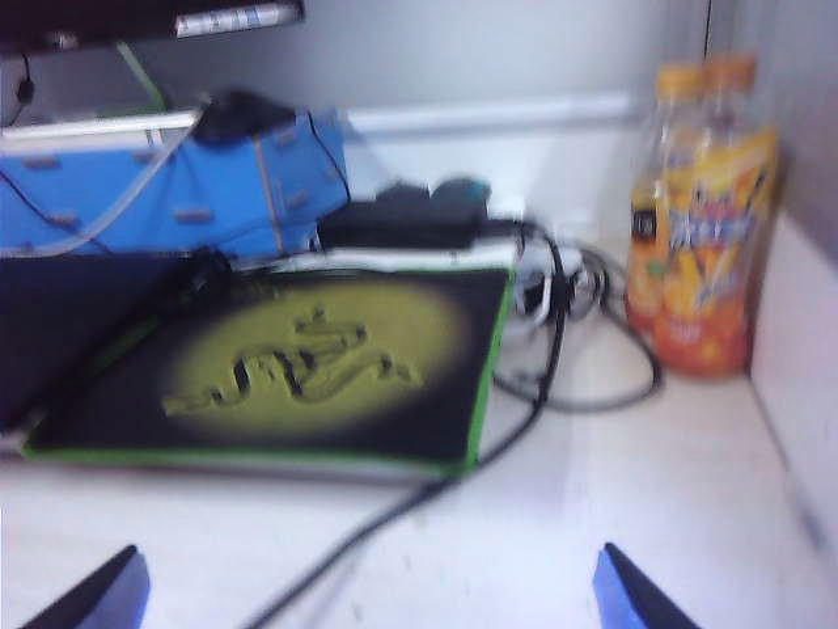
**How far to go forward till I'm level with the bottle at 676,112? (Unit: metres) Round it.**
0.38 m

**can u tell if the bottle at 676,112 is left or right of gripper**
Right

